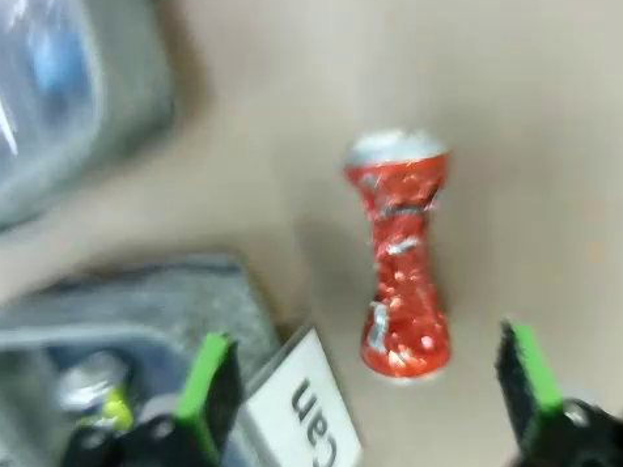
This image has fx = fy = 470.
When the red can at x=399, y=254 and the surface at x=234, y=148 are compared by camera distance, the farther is the surface at x=234, y=148.
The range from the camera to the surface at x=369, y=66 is 23.5 cm.
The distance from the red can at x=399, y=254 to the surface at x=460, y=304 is 7.9 cm.
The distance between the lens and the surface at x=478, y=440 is 31.0 cm.
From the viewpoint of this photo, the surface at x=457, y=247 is 26.1 cm away.
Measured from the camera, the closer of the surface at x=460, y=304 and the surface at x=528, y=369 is the surface at x=528, y=369.
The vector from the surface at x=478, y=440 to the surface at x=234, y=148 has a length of 26.0 cm.
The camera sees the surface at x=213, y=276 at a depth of 26.5 cm.
